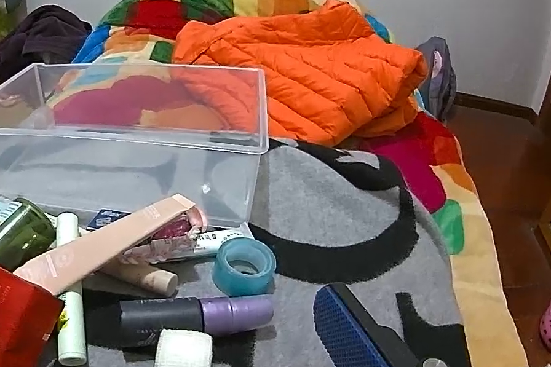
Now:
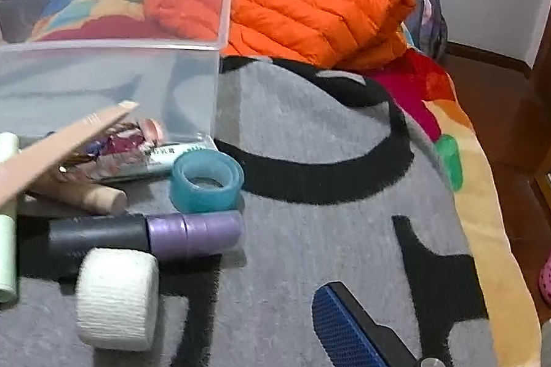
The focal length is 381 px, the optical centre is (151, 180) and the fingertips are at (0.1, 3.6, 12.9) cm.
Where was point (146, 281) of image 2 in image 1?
[208, 357]
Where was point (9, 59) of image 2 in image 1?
[58, 135]
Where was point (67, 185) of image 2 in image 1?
[127, 267]
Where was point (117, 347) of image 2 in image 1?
out of view
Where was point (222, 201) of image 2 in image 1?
[258, 285]
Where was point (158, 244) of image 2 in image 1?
[210, 323]
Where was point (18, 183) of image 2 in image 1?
[87, 266]
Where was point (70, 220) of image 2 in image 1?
[137, 302]
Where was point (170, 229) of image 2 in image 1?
[219, 310]
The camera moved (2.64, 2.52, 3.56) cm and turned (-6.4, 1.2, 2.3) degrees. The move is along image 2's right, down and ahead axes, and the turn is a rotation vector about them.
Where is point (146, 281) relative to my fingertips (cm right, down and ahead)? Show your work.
Match in image 1: (208, 357)
Lens distortion: too large to triangulate
Estimated depth ≈ 12.8 cm
Right of the camera = (x - centre x) * depth / focal length = (146 - 151) * 12.8 / 381 = -0.2 cm
Down from the camera = (y - centre y) * depth / focal length = (281 - 180) * 12.8 / 381 = 3.4 cm
Offset = (right, down, depth) - fingertips = (-0.2, 3.4, 12.8) - (0.1, 3.6, 12.9) = (-0.3, -0.2, -0.1) cm
Would closing now pinch that exact spot? yes
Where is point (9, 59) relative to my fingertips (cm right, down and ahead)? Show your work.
Match in image 1: (58, 135)
Lens distortion: too large to triangulate
Estimated depth ≈ 22.7 cm
Right of the camera ≈ -9.3 cm
Down from the camera ≈ -7.9 cm
Offset = (right, down, depth) - fingertips = (-9.3, -7.9, 22.7) - (0.1, 3.6, 12.9) = (-9.4, -11.5, 9.8) cm
Would closing now pinch that exact spot? no
